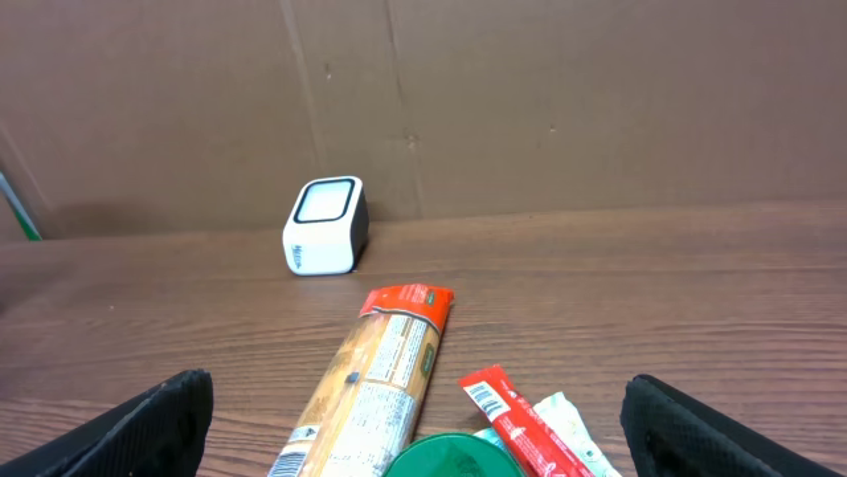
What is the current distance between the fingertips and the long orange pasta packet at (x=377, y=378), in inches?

9.0 in.

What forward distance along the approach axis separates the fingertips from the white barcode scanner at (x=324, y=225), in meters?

0.408 m.

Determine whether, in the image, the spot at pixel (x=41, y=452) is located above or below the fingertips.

Below.

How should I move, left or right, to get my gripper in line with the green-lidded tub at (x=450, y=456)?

Right.

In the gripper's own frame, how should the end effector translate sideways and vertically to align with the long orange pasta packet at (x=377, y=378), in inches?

Left: 1.2 in, down: 6.0 in.

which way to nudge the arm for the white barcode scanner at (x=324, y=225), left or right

Left.

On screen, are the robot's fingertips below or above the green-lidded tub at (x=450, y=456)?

Above.

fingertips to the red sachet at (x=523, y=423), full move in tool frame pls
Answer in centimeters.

Right: 6.0 cm, down: 13.4 cm, forward: 11.2 cm.

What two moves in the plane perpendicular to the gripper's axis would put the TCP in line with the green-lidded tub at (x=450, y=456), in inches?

Right: 0.5 in, down: 3.9 in.

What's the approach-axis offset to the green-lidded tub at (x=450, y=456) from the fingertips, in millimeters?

62 mm.

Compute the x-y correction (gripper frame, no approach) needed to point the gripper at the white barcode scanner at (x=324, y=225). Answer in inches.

Left: 4.7 in, down: 5.3 in.

